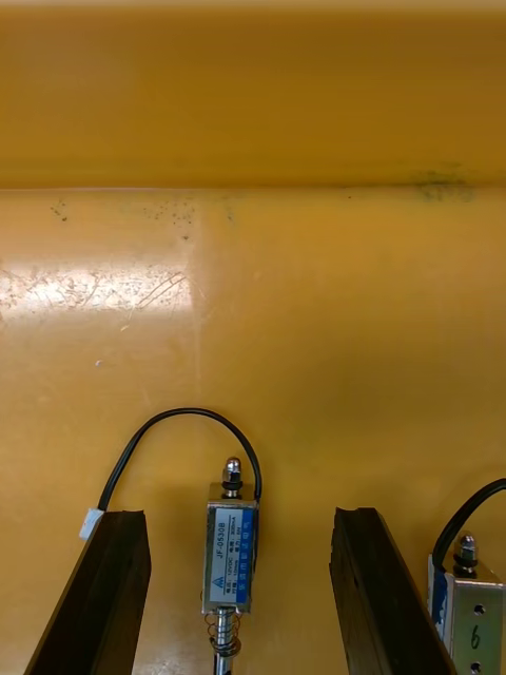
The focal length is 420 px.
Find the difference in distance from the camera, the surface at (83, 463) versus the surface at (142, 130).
1.1 inches behind.

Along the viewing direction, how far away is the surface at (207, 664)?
It's about 4.9 inches away.

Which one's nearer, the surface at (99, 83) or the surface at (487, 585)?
Pretty sure it's the surface at (99, 83).

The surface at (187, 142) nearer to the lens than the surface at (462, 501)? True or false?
True.

